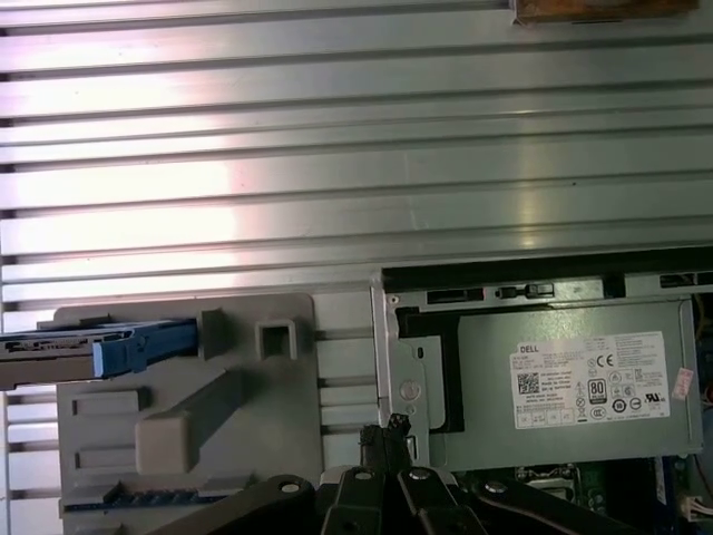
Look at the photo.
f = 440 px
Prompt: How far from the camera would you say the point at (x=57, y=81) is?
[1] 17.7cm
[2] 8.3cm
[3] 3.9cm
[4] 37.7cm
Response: 4

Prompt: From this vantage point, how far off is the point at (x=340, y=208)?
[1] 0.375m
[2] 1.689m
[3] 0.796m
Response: 1

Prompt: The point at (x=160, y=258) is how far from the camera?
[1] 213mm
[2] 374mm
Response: 2

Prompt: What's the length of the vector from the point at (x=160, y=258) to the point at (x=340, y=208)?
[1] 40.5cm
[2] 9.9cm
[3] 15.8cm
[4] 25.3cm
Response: 3

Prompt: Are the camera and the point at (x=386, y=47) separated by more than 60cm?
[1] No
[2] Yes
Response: 1

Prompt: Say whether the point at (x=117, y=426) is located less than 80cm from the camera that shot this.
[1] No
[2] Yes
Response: 2

